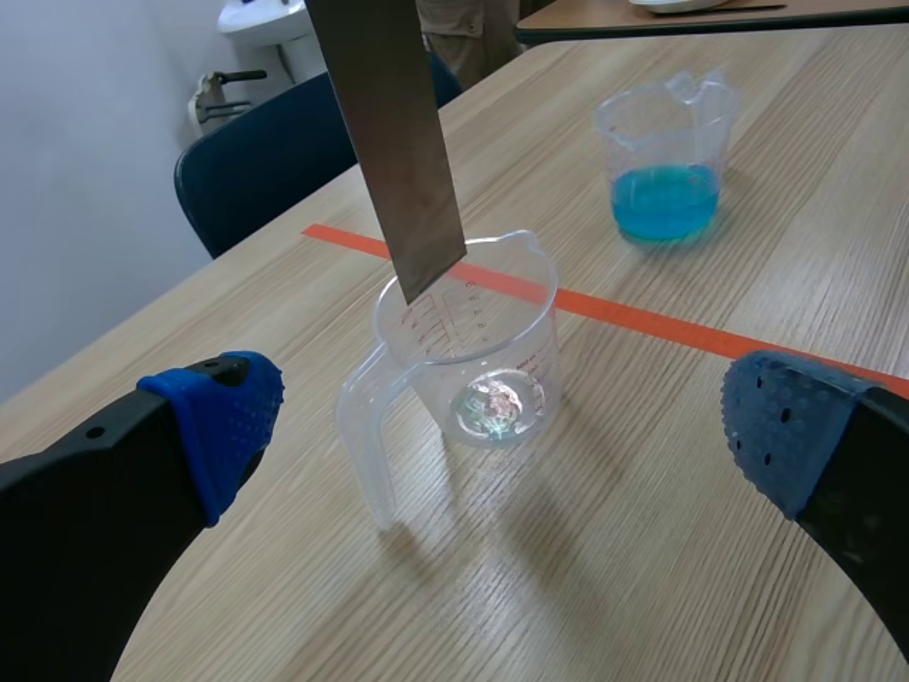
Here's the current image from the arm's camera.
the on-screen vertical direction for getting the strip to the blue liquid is up
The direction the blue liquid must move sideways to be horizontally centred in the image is left.
